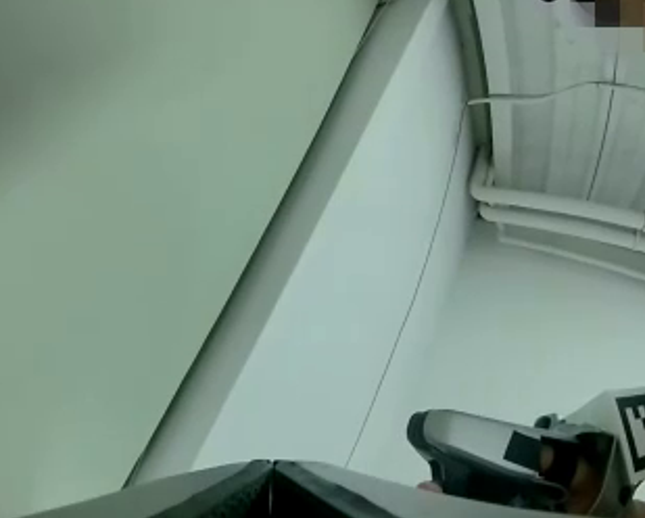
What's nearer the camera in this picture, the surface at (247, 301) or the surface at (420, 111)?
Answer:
the surface at (247, 301)
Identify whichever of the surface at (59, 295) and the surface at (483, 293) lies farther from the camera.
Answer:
the surface at (483, 293)
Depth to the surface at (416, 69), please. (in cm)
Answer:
roughly 95.5 centimetres
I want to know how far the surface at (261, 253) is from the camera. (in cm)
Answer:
roughly 67.6 centimetres
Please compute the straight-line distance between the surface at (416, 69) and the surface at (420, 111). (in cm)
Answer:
roughly 13.4 centimetres
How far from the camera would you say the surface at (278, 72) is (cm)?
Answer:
roughly 65.9 centimetres
